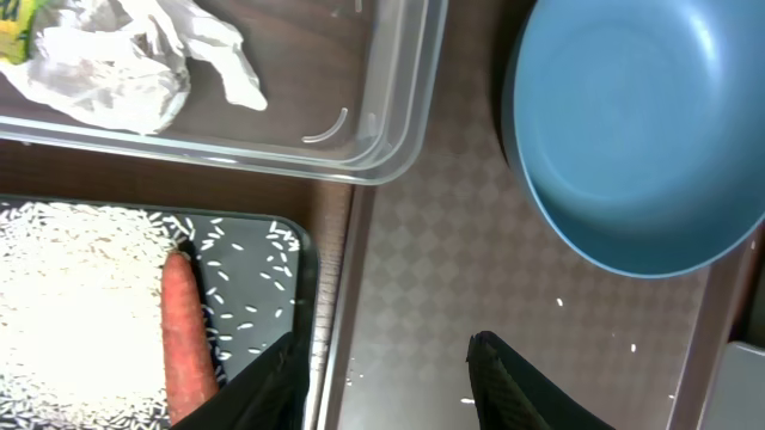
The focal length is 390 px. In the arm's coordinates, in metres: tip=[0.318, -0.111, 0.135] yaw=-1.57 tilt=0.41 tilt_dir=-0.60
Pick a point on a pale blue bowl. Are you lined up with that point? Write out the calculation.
Pale blue bowl: pixel (636, 155)
Spot straight below the gripper: (326, 244)
Gap right in the picture ≈ 0.214 m
Gap up in the picture ≈ 0.057 m
Picture right, in the arm's axes = (cos(yaw), sin(yaw)) = (cos(-1.57), sin(-1.57)) = (0.001, -1.000)
Picture up, in the arm's axes = (-sin(yaw), cos(yaw)) = (1.000, 0.001)
Move = gap right * picture right + gap up * picture up = 0.214 * (0.001, -1.000) + 0.057 * (1.000, 0.001) = (0.057, -0.214) m
New position = tip + move = (0.318, -0.111) + (0.057, -0.214) = (0.375, -0.325) m
Length of the move = sqrt(0.057^2 + (-0.214)^2) = 0.221 m
Lined up (within 0.02 m)? 0.221 >= 0.02, so no
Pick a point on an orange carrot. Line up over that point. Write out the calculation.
Orange carrot: pixel (189, 374)
Spot straight below the gripper: (326, 244)
Gap right in the picture ≈ -0.074 m
Gap up in the picture ≈ -0.063 m
Picture right, in the arm's axes = (cos(yaw), sin(yaw)) = (cos(-1.57), sin(-1.57)) = (0.001, -1.000)
Picture up, in the arm's axes = (-sin(yaw), cos(yaw)) = (1.000, 0.001)
Move = gap right * picture right + gap up * picture up = -0.074 * (0.001, -1.000) + (-0.063) * (1.000, 0.001) = (-0.063, 0.074) m
New position = tip + move = (0.318, -0.111) + (-0.063, 0.074) = (0.255, -0.037) m
Length of the move = sqrt((-0.063)^2 + 0.074^2) = 0.097 m
Lined up before moving (within 0.02 m)? 0.097 >= 0.02, so no
